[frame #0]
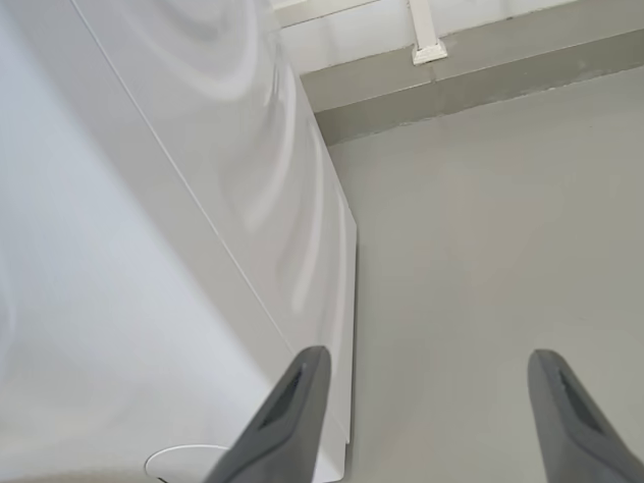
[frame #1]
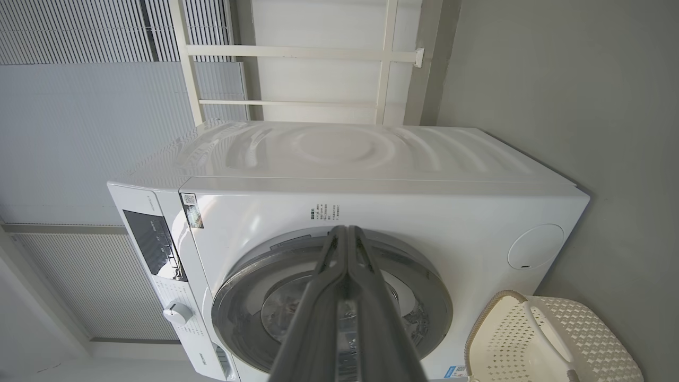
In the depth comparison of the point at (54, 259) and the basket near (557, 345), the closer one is the basket near (557, 345).
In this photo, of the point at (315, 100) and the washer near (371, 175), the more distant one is the point at (315, 100).
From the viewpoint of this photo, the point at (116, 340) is 188.6 centimetres away.
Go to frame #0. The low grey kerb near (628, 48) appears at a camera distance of 81.5 centimetres.
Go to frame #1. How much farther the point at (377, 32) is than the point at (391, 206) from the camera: 60.3 centimetres.
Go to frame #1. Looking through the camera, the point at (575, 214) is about 40.2 centimetres away.
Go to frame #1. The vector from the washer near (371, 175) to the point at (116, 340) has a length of 259.3 centimetres.
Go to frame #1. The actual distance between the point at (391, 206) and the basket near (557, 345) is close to 29.0 centimetres.
